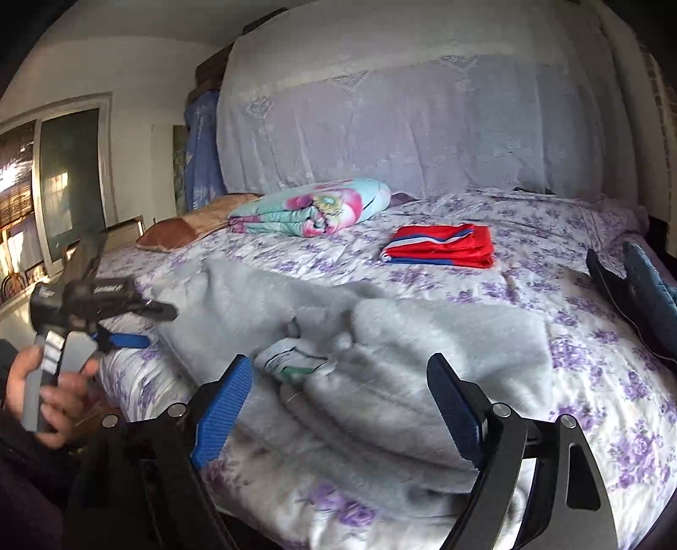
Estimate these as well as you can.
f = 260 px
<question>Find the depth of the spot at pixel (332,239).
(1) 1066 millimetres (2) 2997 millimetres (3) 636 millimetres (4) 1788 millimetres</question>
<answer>3</answer>
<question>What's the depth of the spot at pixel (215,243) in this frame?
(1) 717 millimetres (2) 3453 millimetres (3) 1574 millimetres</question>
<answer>1</answer>
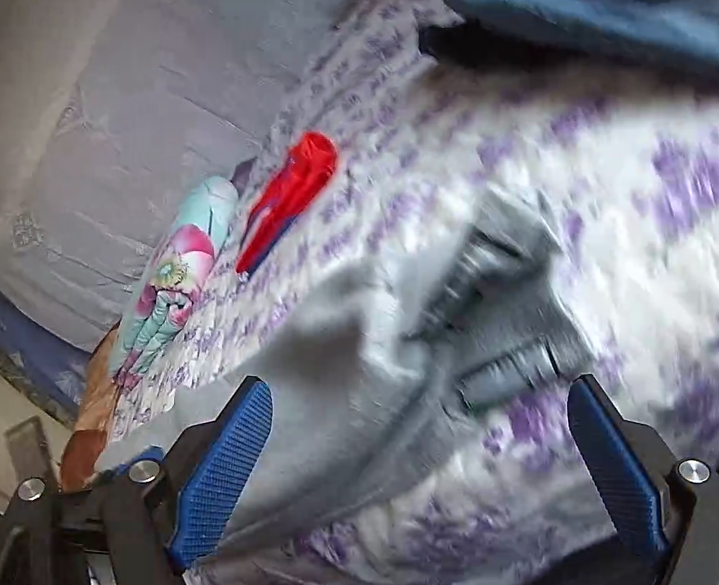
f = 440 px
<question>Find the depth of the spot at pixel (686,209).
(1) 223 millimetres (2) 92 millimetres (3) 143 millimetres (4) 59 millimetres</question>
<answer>3</answer>
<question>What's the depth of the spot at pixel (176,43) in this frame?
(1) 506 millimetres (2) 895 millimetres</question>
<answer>2</answer>
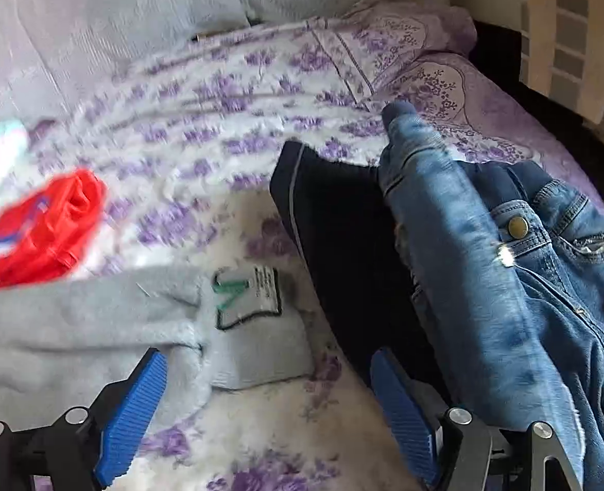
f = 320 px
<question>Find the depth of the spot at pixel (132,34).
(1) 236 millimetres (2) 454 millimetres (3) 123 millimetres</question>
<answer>2</answer>
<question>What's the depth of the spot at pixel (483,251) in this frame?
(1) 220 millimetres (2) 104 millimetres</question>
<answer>2</answer>
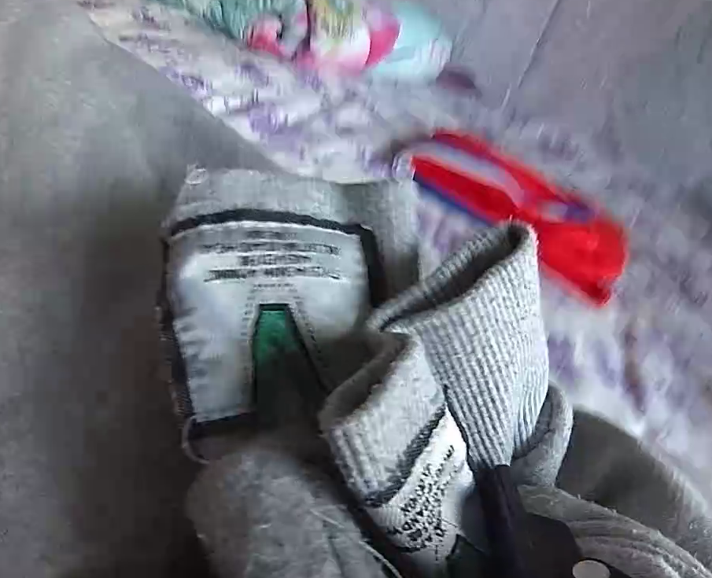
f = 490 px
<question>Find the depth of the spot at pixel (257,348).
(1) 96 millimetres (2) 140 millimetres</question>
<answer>1</answer>
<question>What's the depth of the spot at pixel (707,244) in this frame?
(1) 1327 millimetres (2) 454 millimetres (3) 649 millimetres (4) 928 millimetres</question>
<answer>3</answer>
